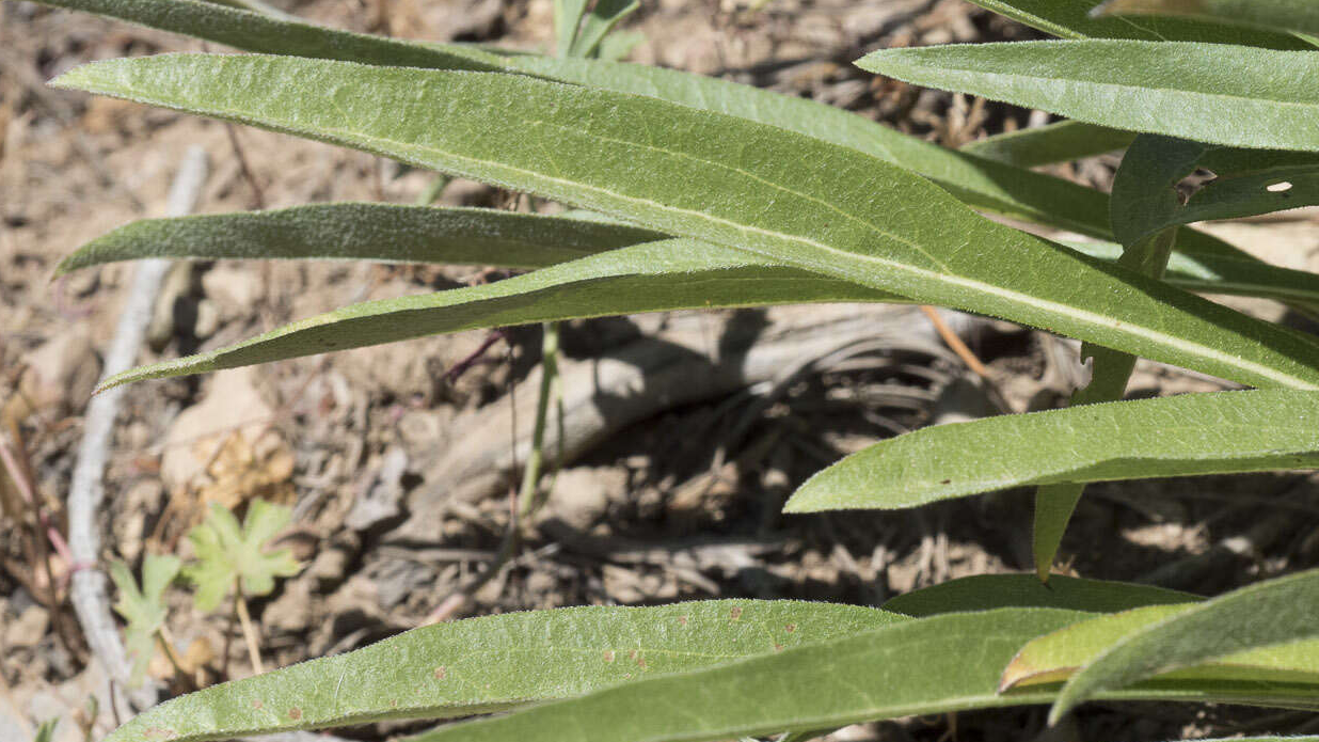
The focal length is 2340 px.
Question: Tell me how far into the scene the green leaf at pixel x=733, y=200 sits, measured from the camera. [inches] Round it.
Answer: 8 inches

Question: Camera-to-pale dry stick at pixel x=99, y=454 range, in inches? Round it.
Answer: 12 inches

